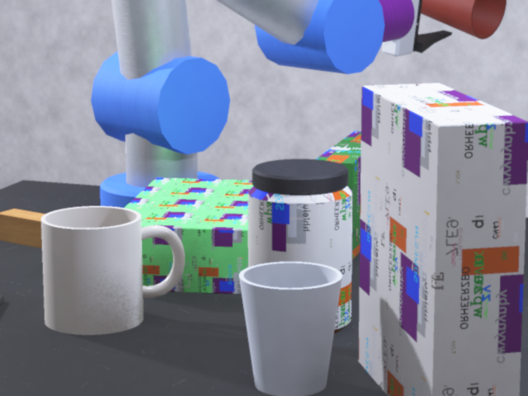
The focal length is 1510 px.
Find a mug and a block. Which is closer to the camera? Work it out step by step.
Mug: at (99, 269), depth ≈ 120.6 cm
Block: at (21, 228), depth ≈ 150.0 cm
Compare the depths: 120.6 < 150.0
Closer: mug
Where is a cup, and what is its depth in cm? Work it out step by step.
Pixel: (290, 324)
Edges: (247, 328), (333, 328)
Size in the image = 333 - 247 = 86 px
Actual size ≈ 6.2 cm
Distance = focal length × actual size / size in the image = 1510 × 6.2 / 86 = 108.9 cm
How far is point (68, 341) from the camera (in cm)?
119.9
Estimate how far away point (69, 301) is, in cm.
121.3
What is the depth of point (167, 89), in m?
1.544
